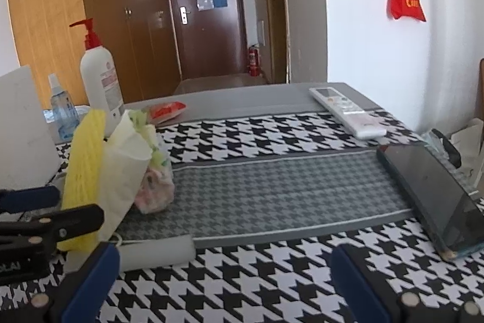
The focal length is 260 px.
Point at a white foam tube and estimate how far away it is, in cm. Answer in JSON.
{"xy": [156, 251], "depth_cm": 17.8}
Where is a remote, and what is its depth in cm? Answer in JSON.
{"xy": [346, 112], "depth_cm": 32.8}
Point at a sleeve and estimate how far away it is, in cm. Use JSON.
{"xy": [84, 175], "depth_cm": 16.7}
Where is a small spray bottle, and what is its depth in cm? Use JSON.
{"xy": [60, 112], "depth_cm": 39.6}
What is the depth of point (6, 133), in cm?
21.9
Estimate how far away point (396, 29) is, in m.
1.020
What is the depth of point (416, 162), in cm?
22.6
